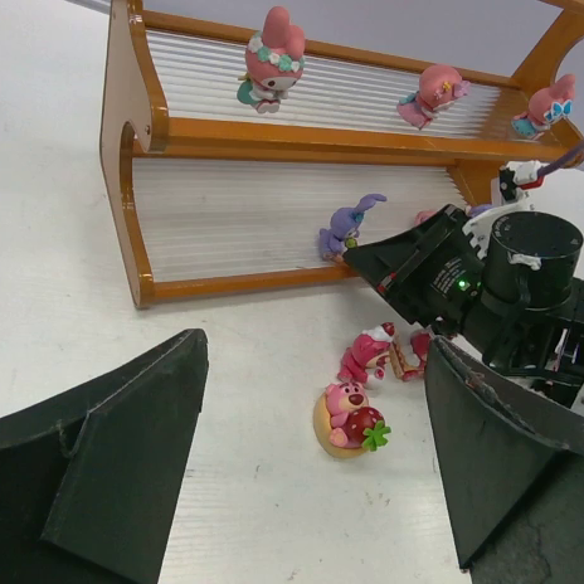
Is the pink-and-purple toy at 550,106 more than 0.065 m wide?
No

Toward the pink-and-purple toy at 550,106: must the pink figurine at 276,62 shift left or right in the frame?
Right

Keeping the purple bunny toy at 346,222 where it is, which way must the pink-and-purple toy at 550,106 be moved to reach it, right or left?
Left

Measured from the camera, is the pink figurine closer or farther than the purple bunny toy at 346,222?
Closer

